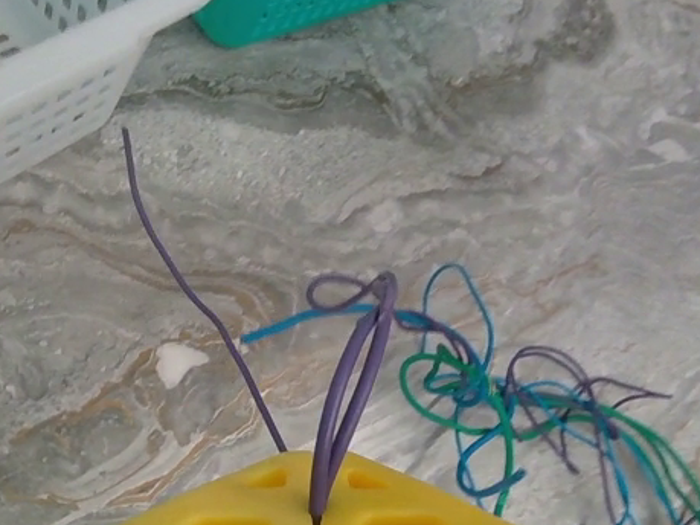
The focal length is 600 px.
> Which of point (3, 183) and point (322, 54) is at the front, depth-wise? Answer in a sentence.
Point (3, 183) is in front.
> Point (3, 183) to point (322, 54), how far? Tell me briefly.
About 7.6 inches apart.
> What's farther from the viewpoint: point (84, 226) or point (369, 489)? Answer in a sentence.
That's point (84, 226).
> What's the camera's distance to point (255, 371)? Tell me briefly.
Estimated at 10.1 inches.
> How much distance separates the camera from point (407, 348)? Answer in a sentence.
Its depth is about 11.3 inches.
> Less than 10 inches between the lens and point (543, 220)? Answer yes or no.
No
